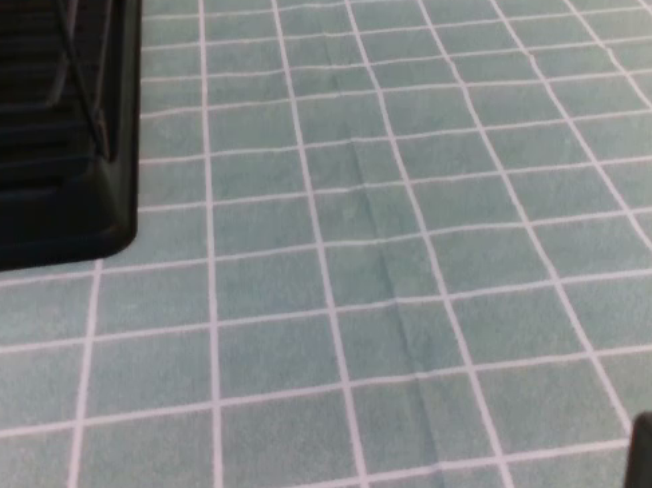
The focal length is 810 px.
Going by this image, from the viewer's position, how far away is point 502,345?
1.120ft

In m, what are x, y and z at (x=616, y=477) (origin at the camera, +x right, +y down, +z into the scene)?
(0.109, 0.088, 0.302)

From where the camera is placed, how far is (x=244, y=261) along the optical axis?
379mm

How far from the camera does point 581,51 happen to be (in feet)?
1.674

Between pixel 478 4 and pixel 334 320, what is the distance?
0.303m

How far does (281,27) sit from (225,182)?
0.163 m

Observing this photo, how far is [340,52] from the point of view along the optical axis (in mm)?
514

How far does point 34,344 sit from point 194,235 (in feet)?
0.288

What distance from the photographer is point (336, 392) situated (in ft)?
1.071

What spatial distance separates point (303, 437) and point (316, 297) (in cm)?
7.2

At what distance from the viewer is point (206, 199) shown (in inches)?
16.19

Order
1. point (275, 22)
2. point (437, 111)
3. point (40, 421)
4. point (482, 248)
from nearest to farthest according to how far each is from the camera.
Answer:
point (40, 421), point (482, 248), point (437, 111), point (275, 22)

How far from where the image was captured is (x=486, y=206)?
40.5 cm

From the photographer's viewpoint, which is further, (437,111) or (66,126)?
(437,111)

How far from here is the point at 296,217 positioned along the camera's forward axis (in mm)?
402

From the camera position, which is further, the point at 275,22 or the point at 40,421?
the point at 275,22

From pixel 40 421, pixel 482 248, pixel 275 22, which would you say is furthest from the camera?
pixel 275 22

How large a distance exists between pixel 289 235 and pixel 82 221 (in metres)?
0.095

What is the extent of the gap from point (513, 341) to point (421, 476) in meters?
0.077

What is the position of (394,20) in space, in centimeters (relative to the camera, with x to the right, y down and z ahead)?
(4.6, -15.0, 54.3)

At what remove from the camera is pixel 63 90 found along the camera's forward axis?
15.86 inches

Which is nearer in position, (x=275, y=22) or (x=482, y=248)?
(x=482, y=248)

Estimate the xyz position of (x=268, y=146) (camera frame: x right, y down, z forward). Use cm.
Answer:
(-3.1, -5.4, 44.3)
